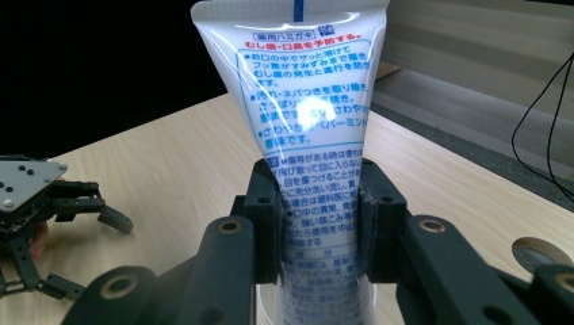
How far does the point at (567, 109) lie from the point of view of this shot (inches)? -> About 41.7 in
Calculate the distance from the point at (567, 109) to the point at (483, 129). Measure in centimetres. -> About 40.3 cm
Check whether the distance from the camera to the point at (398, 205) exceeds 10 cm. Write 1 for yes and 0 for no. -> 0
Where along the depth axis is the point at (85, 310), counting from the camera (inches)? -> About 2.0 in
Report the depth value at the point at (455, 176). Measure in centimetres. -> About 37.6 cm
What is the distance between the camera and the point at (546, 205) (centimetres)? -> About 33.0 cm
